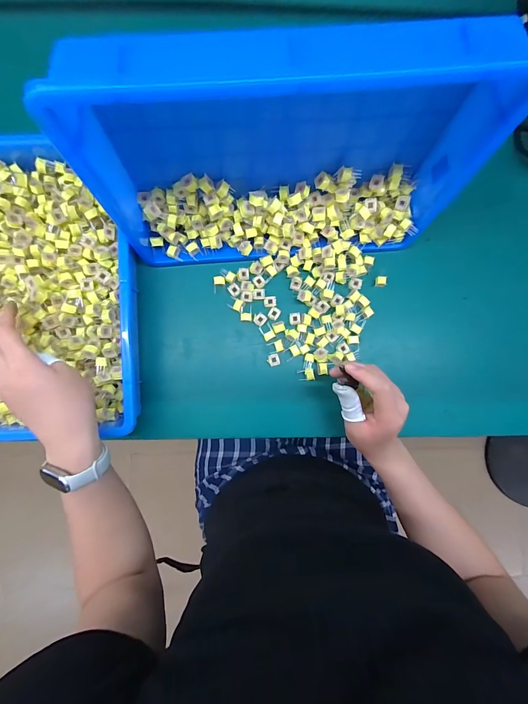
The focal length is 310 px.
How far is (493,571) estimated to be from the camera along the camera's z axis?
0.371 metres

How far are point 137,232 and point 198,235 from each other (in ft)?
0.247

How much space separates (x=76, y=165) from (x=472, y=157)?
361 mm

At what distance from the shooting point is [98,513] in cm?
35.3

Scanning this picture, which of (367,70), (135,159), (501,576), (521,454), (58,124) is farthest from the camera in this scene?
(521,454)

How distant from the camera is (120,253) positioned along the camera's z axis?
37.7cm

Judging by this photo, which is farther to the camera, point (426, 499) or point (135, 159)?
point (426, 499)

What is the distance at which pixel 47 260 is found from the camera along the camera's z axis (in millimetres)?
382

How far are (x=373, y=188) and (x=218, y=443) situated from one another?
0.475m

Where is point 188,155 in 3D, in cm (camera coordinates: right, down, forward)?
(-8.1, -21.1, 33.5)

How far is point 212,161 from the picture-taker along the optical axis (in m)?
0.345

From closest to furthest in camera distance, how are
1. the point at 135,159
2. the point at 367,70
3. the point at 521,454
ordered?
the point at 367,70
the point at 135,159
the point at 521,454

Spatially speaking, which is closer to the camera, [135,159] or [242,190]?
[135,159]

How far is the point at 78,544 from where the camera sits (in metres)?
0.347

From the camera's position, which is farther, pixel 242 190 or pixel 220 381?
pixel 220 381

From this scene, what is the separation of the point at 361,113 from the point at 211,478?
580 millimetres

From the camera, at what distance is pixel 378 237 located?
1.354ft

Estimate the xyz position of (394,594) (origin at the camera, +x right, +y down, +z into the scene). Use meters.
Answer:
(0.131, 0.244, 0.313)

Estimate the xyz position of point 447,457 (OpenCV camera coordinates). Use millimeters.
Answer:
(703, 404, 1193)

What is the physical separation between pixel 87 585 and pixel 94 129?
0.459 m

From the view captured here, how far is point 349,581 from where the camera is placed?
1.097ft

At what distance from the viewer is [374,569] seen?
0.331m

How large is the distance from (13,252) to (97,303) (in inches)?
4.59
